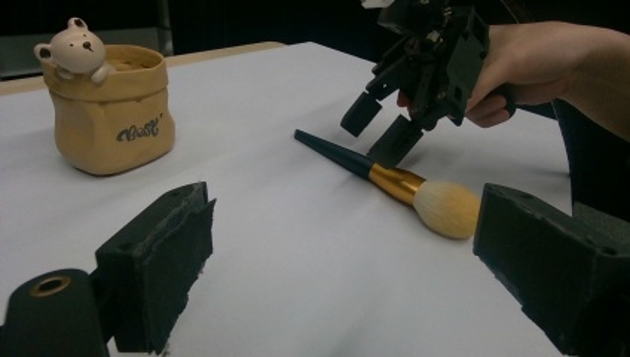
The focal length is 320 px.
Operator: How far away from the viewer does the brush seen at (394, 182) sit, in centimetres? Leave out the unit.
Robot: 26.5
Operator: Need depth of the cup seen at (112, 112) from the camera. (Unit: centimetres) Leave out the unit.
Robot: 22.0
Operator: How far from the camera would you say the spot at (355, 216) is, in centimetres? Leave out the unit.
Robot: 24.9
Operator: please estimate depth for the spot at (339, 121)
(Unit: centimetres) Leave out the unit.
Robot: 38.5
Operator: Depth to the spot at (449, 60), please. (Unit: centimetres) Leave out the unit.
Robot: 21.6
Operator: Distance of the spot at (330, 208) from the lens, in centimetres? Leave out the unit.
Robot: 25.1
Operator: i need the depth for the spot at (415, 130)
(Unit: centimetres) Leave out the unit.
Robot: 23.3
